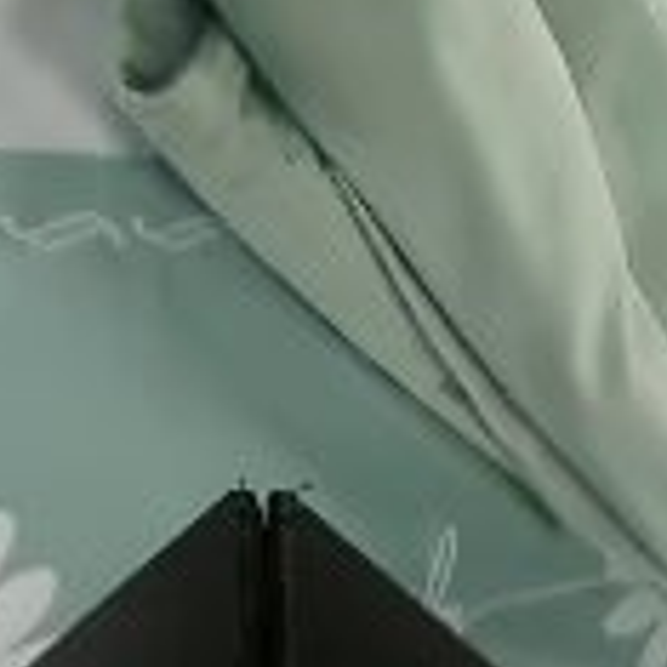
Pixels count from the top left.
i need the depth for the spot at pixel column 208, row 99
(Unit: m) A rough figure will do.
0.35
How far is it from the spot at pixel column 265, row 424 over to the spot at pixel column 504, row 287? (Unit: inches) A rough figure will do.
3
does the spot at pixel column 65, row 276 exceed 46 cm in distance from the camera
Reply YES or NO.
NO
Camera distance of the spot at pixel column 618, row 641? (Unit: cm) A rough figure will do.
46
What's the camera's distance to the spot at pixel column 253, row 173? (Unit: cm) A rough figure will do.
36
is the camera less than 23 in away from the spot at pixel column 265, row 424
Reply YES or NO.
YES
